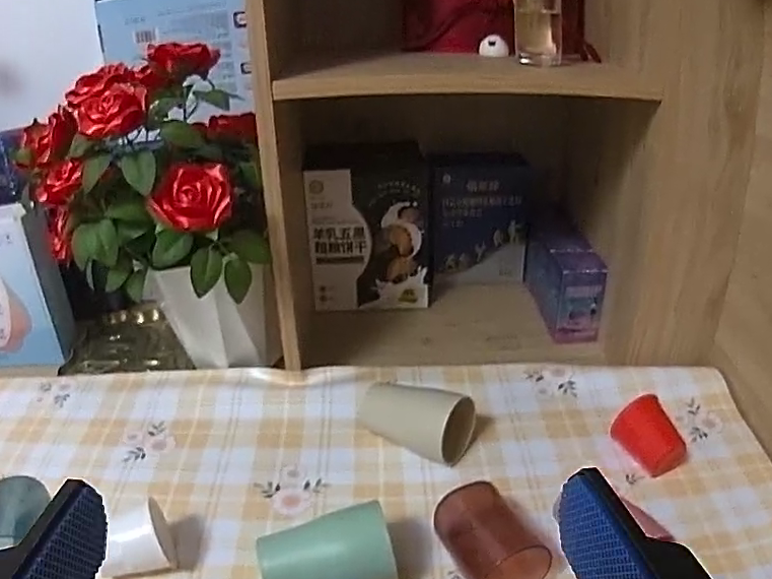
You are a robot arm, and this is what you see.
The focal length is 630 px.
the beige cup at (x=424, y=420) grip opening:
62 mm
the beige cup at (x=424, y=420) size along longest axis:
122 mm
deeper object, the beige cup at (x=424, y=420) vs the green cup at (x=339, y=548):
The beige cup
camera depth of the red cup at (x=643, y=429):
562 mm
